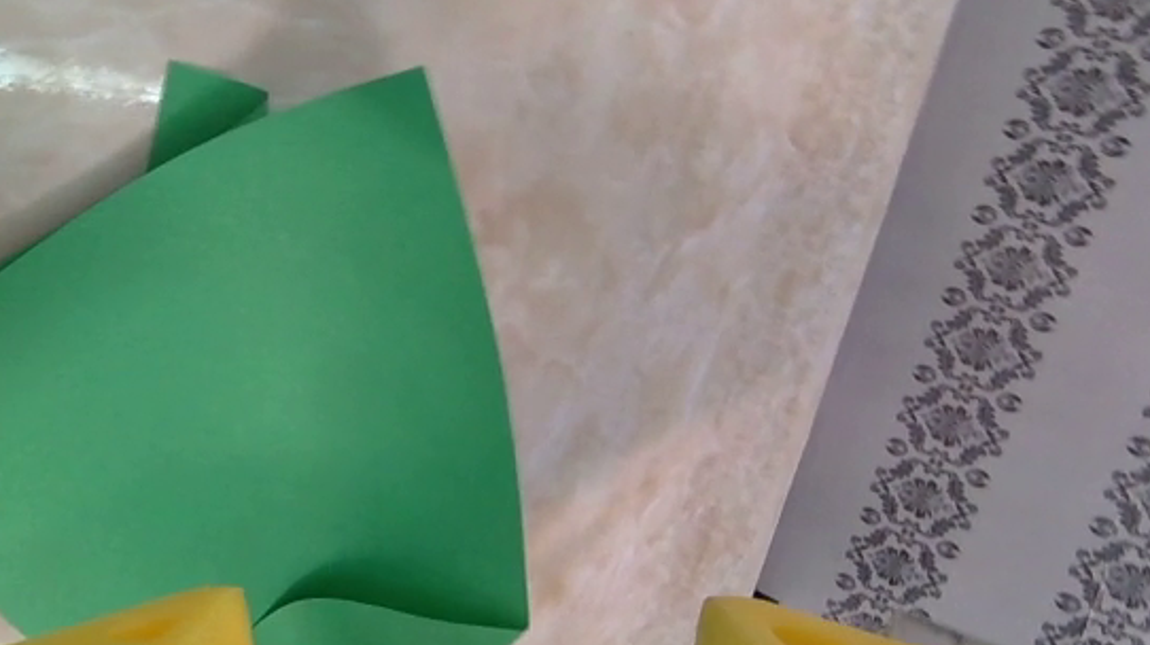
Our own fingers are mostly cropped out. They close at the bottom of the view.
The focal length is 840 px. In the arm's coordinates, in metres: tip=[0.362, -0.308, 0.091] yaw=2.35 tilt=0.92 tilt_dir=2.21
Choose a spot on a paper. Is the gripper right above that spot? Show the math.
Paper: at (230, 387)
Spot straight below the gripper: (113, 395)
Gap right in the image ≈ 0.019 m
Gap up in the image ≈ -0.008 m
Image right, in the arm's axes = (cos(yaw), sin(yaw)) = (cos(2.35), sin(2.35)) = (-0.703, 0.711)
Image up, in the arm's axes = (-sin(yaw), cos(yaw)) = (-0.711, -0.703)
Move = gap right · image right + gap up · image up = 0.019 · (-0.703, 0.711) + (-0.008) · (-0.711, -0.703) = (-0.008, 0.019) m
Goal = tip + move = (0.362, -0.308) + (-0.008, 0.019) = (0.354, -0.289) m
Length of the move = √((-0.008)² + 0.019²) = 0.021 m
Lined up (within 0.02 m)? 0.021 ≥ 0.02, so no
